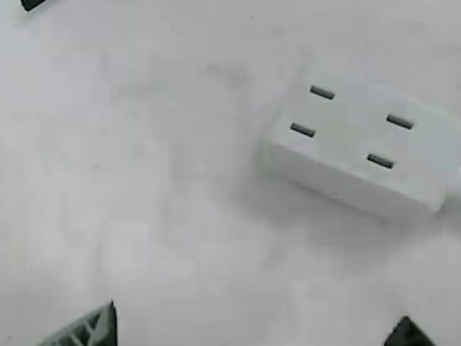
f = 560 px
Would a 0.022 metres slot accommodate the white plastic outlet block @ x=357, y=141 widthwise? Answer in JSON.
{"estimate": false}
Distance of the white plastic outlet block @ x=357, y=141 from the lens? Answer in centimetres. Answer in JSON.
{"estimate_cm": 15.8}
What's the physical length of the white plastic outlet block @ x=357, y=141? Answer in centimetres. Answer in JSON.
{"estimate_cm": 5.0}
